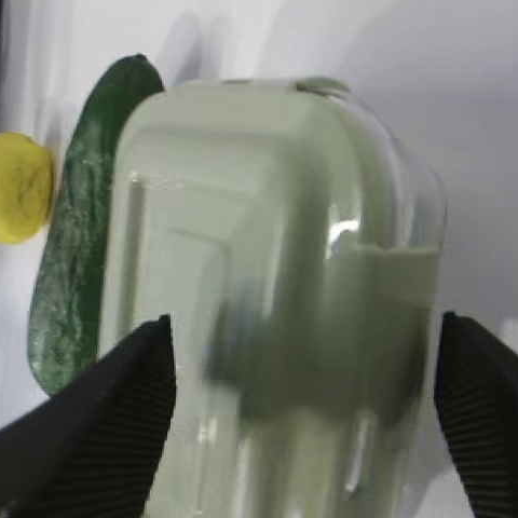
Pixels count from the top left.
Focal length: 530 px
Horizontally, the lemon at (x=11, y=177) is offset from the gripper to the left.
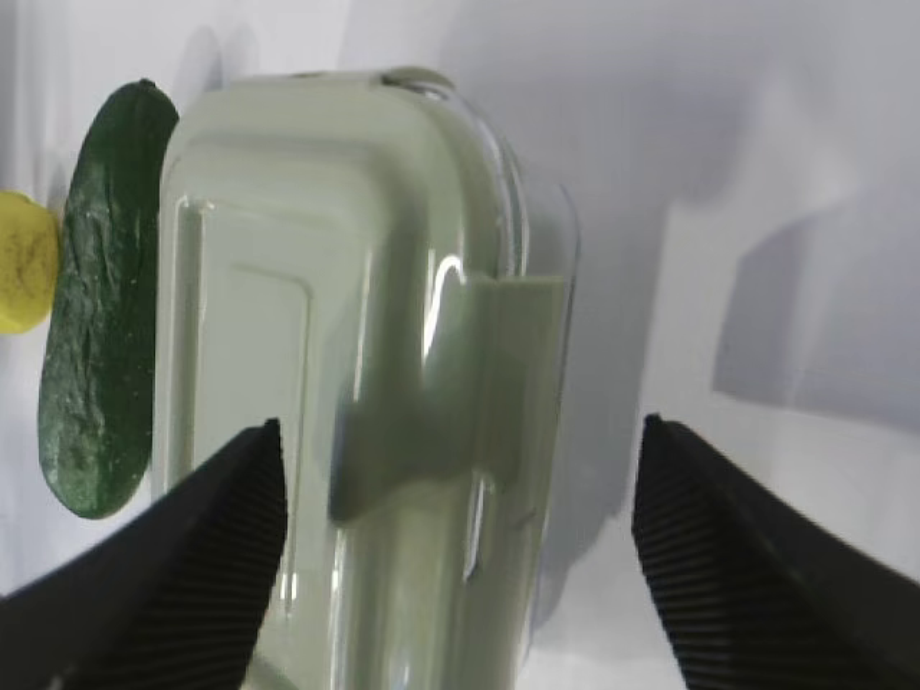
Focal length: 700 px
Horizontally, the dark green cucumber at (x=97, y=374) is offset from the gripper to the left.
